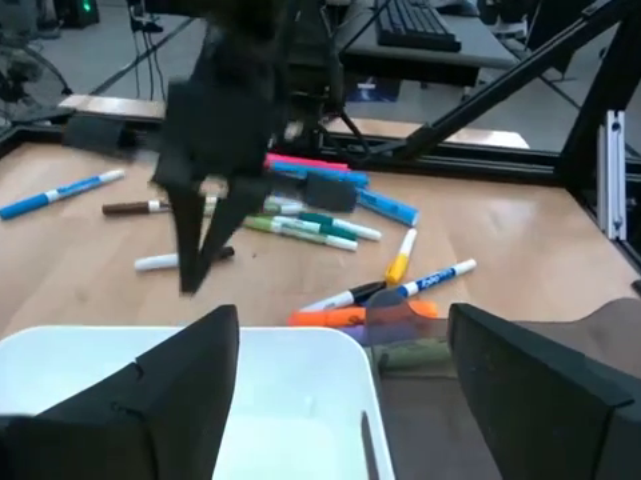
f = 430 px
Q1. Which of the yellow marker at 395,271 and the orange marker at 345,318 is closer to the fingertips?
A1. The orange marker.

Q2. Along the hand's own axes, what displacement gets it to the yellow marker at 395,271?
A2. Right 7.6 cm, then down 10.3 cm, then forward 26.8 cm.

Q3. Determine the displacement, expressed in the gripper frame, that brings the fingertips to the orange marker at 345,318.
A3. Right 2.5 cm, then down 11.7 cm, then forward 20.6 cm.

